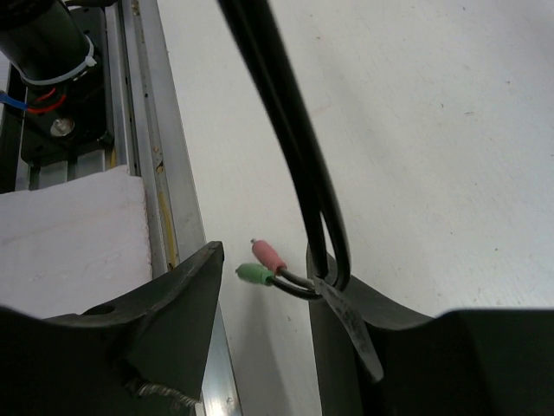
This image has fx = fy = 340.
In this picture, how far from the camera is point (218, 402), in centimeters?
Around 17.3 centimeters
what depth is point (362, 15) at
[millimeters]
Around 310 millimeters
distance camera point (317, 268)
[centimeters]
Around 10.8 centimeters
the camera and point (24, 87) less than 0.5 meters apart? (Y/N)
Y
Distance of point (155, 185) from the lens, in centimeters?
Around 24.7 centimeters
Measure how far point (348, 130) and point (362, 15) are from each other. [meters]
Around 0.140 meters
